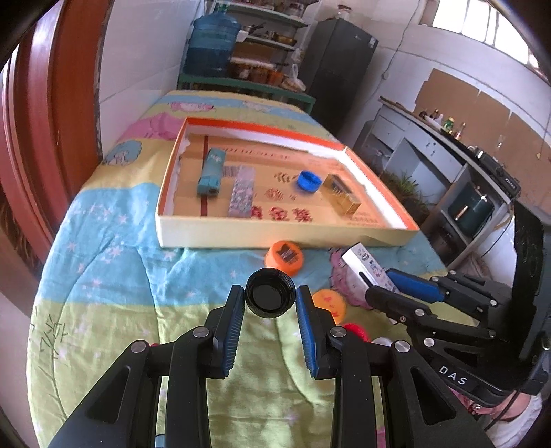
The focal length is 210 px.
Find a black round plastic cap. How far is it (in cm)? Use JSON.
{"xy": [270, 298], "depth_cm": 12.1}
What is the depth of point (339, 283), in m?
0.18
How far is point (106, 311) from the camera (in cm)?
10.3
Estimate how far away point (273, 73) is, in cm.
99.3
